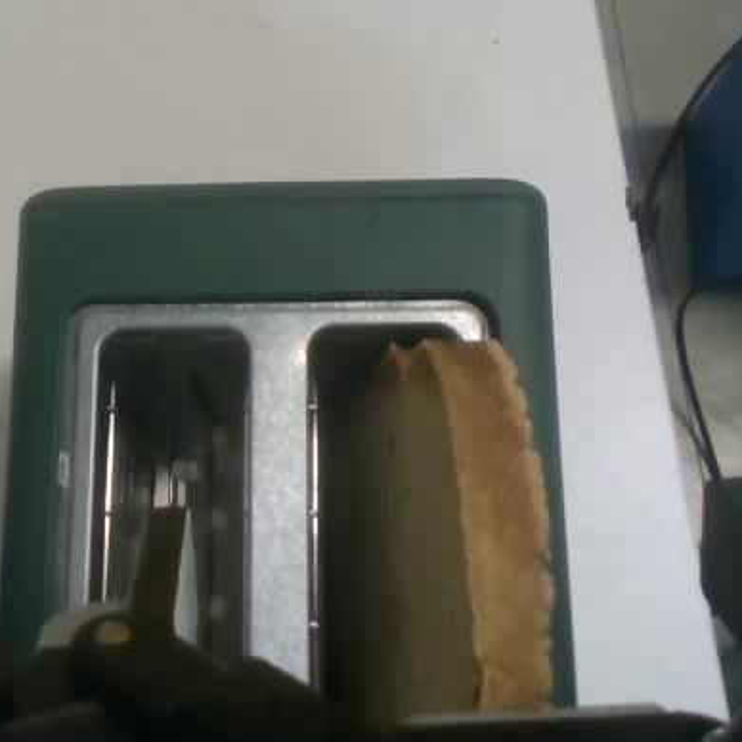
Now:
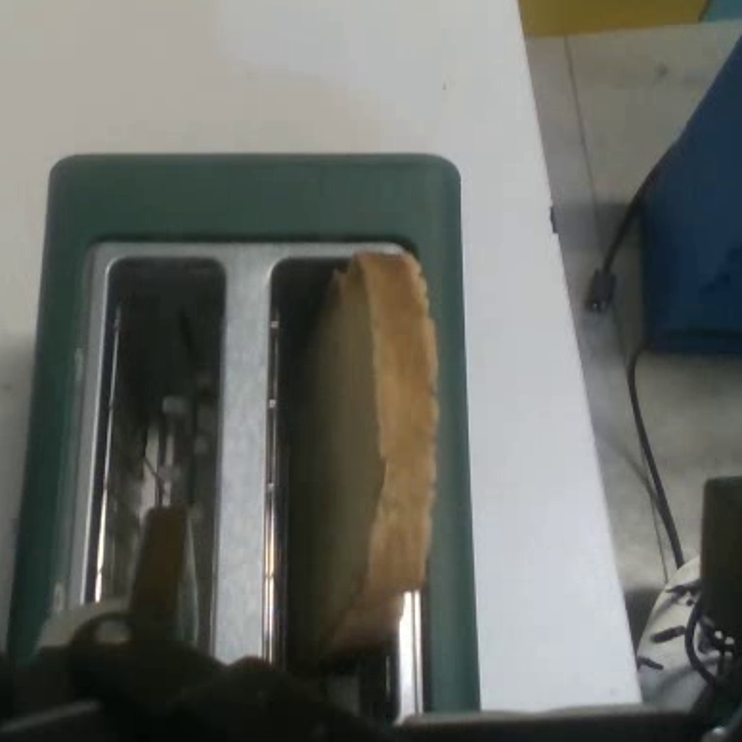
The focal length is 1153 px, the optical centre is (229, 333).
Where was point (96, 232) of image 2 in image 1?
[83, 295]
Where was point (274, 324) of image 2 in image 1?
[312, 406]
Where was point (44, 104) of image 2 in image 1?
[21, 75]
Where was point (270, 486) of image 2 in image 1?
[315, 633]
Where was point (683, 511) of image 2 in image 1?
[731, 463]
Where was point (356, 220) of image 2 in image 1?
[417, 274]
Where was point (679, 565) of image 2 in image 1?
hidden
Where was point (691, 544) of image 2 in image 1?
hidden
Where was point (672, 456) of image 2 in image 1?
[718, 402]
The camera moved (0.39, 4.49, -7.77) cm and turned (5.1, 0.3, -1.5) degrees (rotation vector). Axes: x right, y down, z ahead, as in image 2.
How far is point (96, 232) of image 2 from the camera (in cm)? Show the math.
Match in image 1: (83, 295)
Lens distortion: small
Corrected for the turn = (83, 295) rotated by (-5.1, -0.3, 1.5) degrees = (76, 394)
Shift in y = 394 - 232 = 162 px
Pixels from centre = 394 - 333 = 61 px
Depth = (focal length × move down - pixels from centre × move ahead) / shift = (1153 × 4.49 - 61 × (-7.77)) / 162 = (5176.97 - (-473.97)) / 162 = 5650.94 / 162 = 34.9 cm
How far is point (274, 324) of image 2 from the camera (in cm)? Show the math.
Match in image 1: (312, 406)
Lens distortion: small
Corrected for the turn = (312, 406) rotated by (-5.1, -0.3, 1.5) degrees = (303, 512)
Shift in y = 512 - 324 = 188 px
Pixels from centre = 512 - 333 = 179 px
Depth = (focal length × move down - pixels from centre × move ahead) / shift = (1153 × 4.49 - 179 × (-7.77)) / 188 = (5176.97 - (-1390.83)) / 188 = 6567.8 / 188 = 34.9 cm
